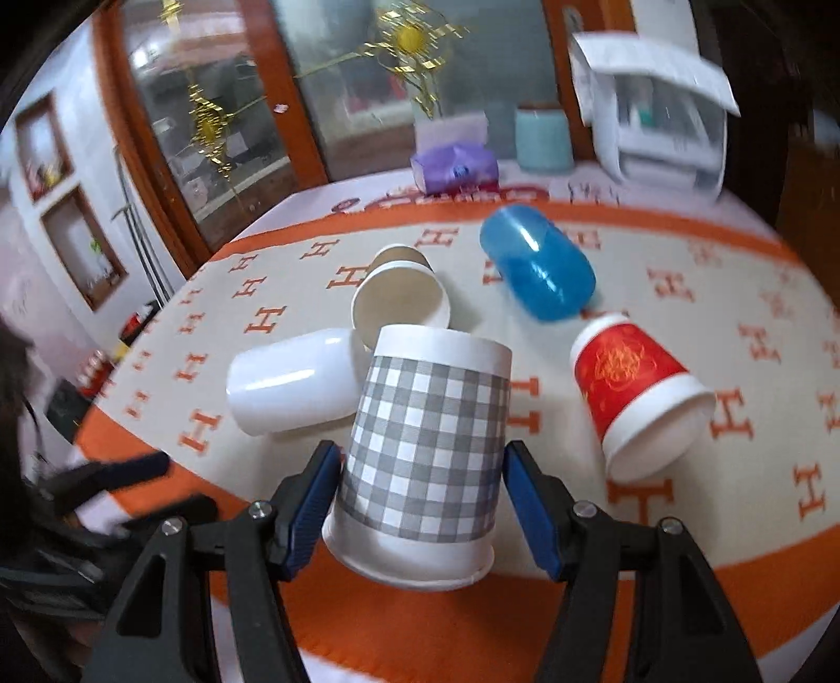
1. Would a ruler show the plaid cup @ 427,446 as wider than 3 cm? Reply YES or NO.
YES
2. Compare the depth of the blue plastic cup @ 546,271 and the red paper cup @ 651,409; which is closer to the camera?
red paper cup
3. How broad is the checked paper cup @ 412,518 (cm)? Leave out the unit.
5.3
